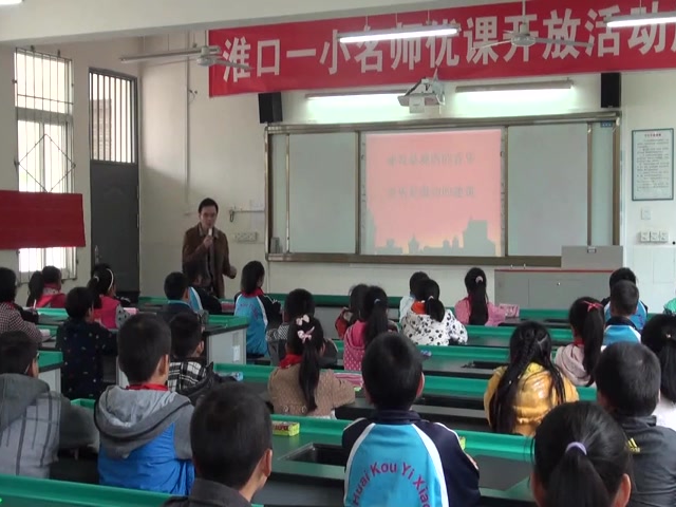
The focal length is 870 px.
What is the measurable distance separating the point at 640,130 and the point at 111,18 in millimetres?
4723

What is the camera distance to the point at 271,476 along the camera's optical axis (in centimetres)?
228

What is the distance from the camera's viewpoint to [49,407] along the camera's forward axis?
257cm

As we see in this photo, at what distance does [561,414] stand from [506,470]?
1015 mm

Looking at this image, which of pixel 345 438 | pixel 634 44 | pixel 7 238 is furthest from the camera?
pixel 7 238

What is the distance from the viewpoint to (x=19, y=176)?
830cm

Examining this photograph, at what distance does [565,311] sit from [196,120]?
5052 millimetres

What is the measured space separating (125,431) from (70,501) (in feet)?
0.82

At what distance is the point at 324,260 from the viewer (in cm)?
909

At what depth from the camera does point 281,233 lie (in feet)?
30.4

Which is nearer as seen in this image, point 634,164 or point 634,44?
point 634,44

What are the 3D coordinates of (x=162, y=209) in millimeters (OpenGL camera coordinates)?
(-1990, 496, -9903)

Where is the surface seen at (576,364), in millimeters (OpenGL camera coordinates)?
(970, -454, -3562)

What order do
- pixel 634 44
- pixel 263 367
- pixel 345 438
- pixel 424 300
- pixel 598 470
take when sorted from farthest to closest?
pixel 634 44
pixel 424 300
pixel 263 367
pixel 345 438
pixel 598 470

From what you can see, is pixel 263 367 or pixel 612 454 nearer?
pixel 612 454

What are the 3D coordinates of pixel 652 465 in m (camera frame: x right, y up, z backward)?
(0.72, -0.48, -1.99)

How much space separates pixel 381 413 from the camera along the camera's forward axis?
2080 mm

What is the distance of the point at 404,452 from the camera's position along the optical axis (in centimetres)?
201

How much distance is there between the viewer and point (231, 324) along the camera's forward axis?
544 cm

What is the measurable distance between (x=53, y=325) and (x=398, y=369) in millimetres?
3884

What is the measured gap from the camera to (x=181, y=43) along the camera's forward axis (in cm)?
970

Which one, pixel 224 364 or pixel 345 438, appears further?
pixel 224 364

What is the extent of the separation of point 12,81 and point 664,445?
7284 millimetres
